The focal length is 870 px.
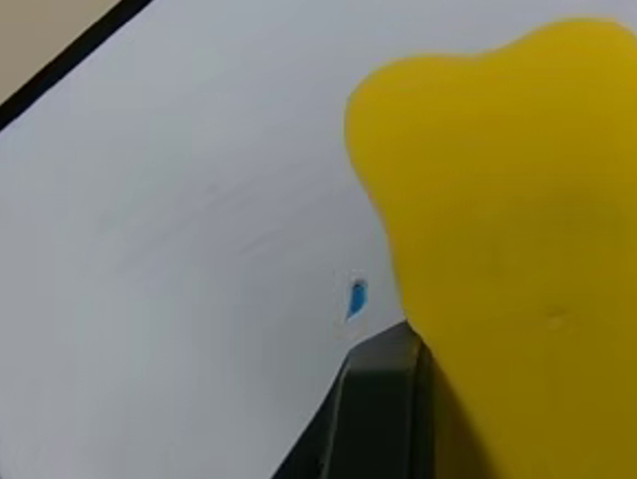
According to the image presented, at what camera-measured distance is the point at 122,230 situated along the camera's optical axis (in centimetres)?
13.6

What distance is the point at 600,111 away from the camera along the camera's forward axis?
0.088 meters

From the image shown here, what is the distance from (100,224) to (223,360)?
32 mm

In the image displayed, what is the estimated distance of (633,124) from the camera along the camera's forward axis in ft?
0.284

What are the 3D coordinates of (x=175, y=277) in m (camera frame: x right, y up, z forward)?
(-0.020, -0.005, 0.129)

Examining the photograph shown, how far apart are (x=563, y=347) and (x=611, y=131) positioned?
23 millimetres

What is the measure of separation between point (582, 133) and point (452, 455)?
0.036 metres

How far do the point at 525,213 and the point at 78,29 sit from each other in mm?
102

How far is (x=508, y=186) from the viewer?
0.294ft

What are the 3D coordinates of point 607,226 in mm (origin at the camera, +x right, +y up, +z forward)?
(29, 1, 85)

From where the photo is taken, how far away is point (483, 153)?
0.091m

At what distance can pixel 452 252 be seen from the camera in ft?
0.297

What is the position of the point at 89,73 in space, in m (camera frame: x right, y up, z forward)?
(-0.036, 0.027, 0.150)

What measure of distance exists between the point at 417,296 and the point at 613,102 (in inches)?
1.14

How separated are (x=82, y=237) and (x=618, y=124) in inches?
3.34

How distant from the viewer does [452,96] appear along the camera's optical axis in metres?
0.094

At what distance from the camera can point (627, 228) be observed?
84mm

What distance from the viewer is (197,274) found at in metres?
0.128
